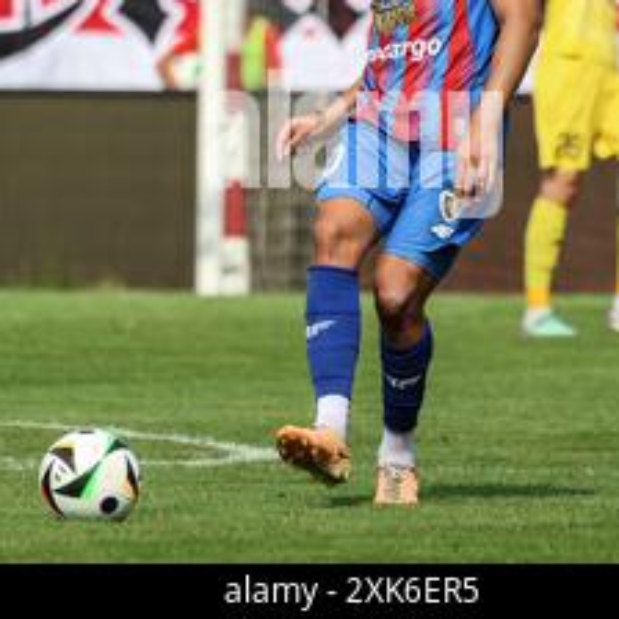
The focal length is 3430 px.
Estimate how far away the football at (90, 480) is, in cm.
927.3
